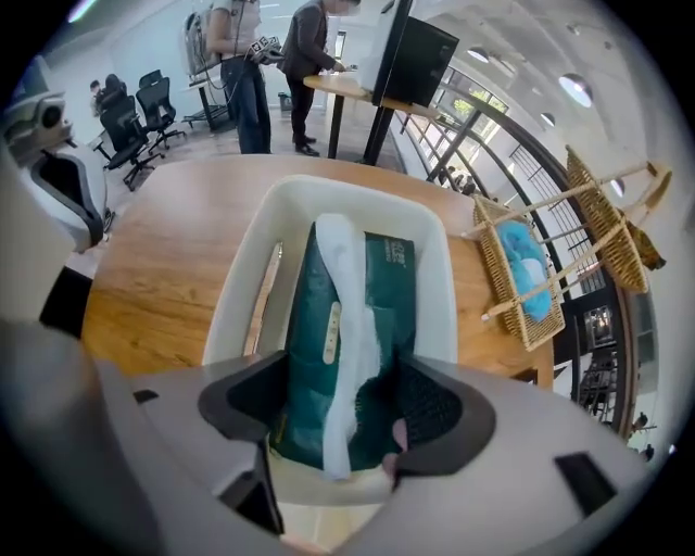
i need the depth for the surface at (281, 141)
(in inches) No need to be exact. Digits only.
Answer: 55
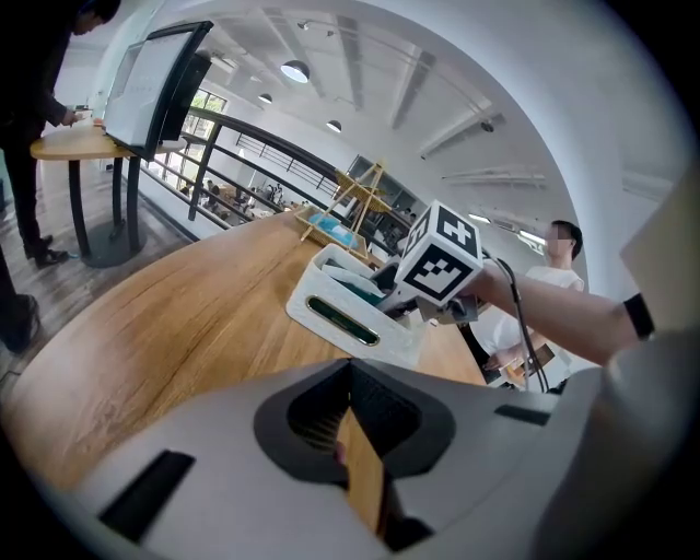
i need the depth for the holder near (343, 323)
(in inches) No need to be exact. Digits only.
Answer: 9
